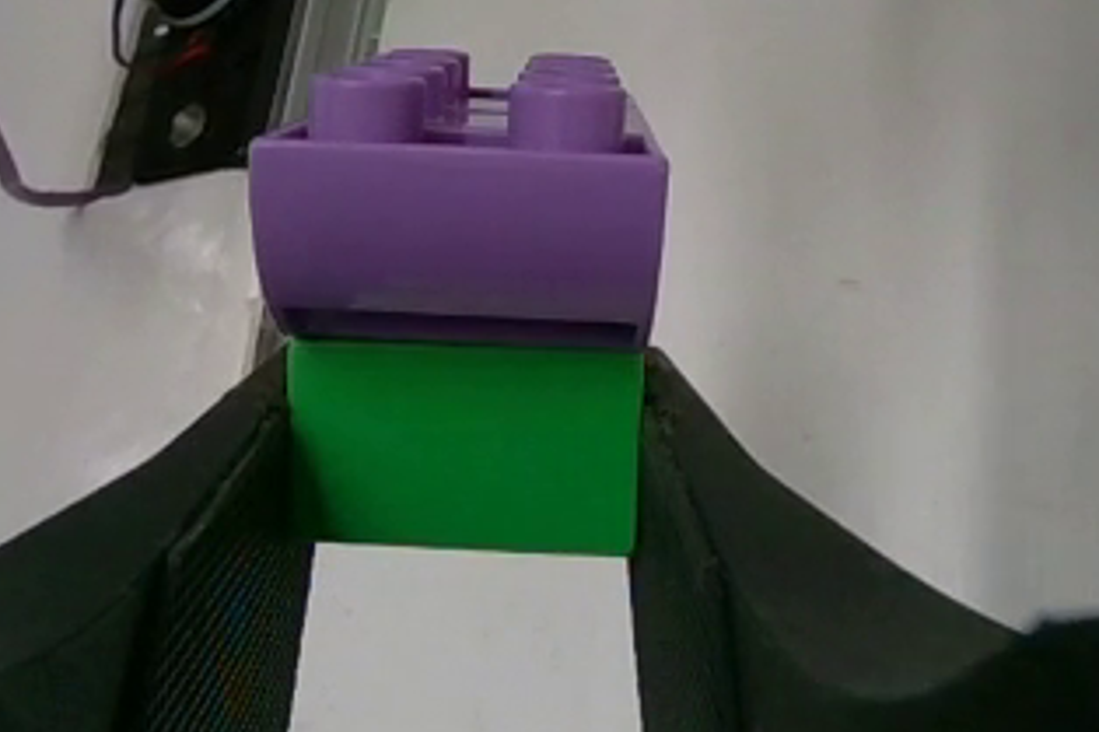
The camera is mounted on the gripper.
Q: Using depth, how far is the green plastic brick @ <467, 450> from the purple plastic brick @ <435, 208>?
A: The purple plastic brick @ <435, 208> lies at a distance from the green plastic brick @ <467, 450> of about 1.0 inches.
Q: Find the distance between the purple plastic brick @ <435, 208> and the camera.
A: The camera depth at the purple plastic brick @ <435, 208> is 4.1 inches.
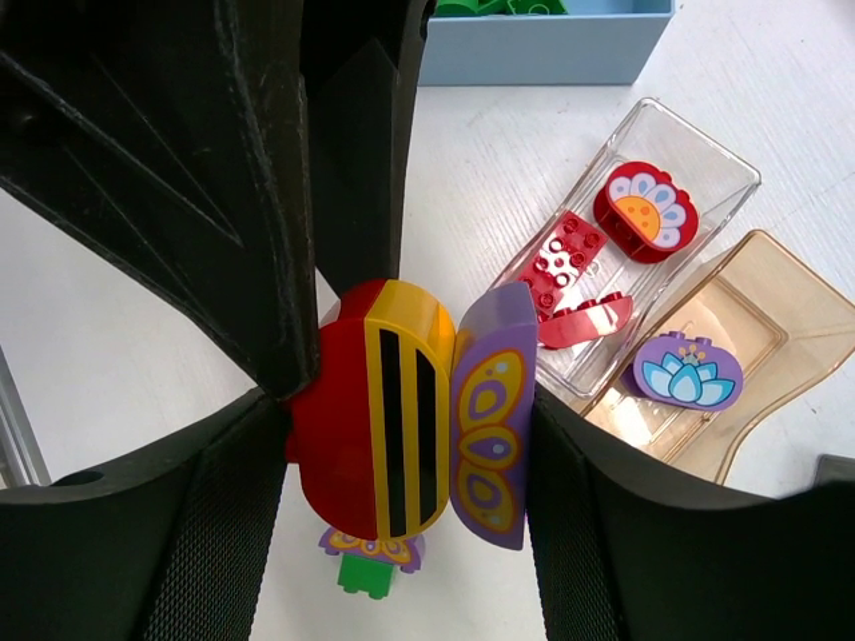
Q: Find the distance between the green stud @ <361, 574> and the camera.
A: The camera depth at the green stud @ <361, 574> is 12.3 inches.
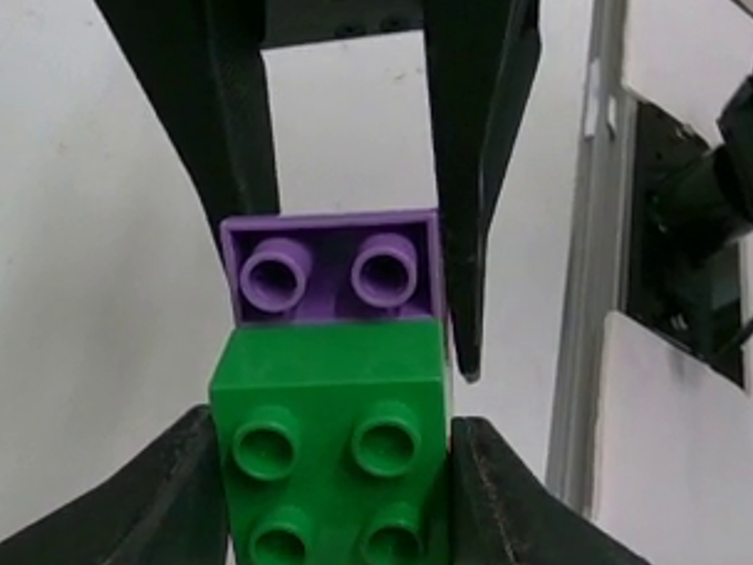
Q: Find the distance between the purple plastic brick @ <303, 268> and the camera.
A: The camera depth at the purple plastic brick @ <303, 268> is 5.6 inches.
